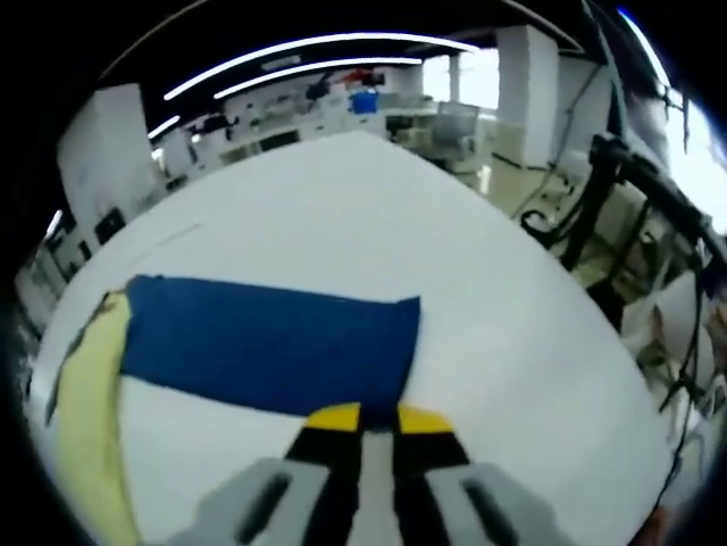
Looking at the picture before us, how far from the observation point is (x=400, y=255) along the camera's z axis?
0.686 feet

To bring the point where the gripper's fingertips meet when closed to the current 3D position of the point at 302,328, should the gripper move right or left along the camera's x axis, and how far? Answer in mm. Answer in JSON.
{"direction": "left", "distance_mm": 61}

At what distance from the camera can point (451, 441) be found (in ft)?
0.245

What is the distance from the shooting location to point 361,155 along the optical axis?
47.9cm

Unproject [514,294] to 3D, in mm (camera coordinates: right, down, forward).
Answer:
(111, -1, 165)

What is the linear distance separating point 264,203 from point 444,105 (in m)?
2.405

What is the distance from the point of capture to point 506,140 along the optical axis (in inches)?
102.49

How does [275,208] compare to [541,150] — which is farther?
[541,150]

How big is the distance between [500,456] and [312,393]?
112 mm

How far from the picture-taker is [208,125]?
8.090ft

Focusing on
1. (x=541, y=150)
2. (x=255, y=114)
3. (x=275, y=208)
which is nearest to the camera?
(x=275, y=208)

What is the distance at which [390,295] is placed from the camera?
0.178 meters

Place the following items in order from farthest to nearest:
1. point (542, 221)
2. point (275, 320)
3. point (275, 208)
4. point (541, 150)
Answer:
point (541, 150)
point (542, 221)
point (275, 208)
point (275, 320)

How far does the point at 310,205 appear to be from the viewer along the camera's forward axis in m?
0.309

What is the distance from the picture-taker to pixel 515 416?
0.105 m

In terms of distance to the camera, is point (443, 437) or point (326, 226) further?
point (326, 226)

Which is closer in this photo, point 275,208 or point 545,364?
point 545,364

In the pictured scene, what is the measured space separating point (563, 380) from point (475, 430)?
72 mm

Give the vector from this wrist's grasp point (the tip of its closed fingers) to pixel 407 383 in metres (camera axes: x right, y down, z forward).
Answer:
(0.008, -0.004, 0.002)

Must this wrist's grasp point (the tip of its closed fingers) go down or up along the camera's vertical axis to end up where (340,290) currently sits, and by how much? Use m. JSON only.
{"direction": "up", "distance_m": 0.059}

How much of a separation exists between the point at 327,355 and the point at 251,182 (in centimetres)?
51.5

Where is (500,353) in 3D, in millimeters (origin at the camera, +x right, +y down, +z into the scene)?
(81, 37, 134)

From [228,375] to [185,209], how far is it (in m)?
0.584

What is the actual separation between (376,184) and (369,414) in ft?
1.043

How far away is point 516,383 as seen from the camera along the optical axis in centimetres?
11.8

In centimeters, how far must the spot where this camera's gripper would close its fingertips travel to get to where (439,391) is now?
2.6

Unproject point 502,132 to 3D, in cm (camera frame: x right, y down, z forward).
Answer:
(186.3, -234.3, 246.9)
